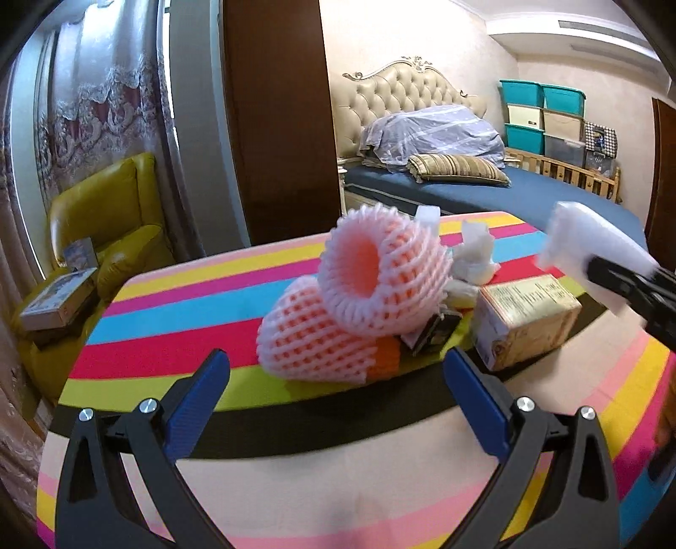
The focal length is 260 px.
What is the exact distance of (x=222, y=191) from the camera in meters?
1.306

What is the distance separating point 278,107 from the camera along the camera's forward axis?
1.755ft

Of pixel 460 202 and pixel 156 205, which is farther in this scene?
pixel 156 205

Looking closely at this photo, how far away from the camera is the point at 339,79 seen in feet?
4.944

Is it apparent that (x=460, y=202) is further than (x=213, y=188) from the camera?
No

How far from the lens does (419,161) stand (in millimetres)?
1262

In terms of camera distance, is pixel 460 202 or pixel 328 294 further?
pixel 460 202

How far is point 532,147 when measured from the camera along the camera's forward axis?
2261mm

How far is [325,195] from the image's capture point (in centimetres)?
70.4

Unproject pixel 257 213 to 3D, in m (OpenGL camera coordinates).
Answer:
(-0.211, 0.169, -0.646)

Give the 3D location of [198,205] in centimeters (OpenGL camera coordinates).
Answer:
(-79.4, 41.5, -129.1)

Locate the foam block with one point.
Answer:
(592, 249)

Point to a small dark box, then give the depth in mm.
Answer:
[435, 334], 185 mm

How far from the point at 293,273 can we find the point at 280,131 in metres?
0.434

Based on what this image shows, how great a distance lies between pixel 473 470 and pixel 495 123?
3.704 m

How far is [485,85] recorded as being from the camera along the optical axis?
217.0 centimetres

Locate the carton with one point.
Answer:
(524, 321)

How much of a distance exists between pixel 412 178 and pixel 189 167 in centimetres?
123.6

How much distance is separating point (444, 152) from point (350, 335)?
1738 millimetres

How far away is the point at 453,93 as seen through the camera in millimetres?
1931
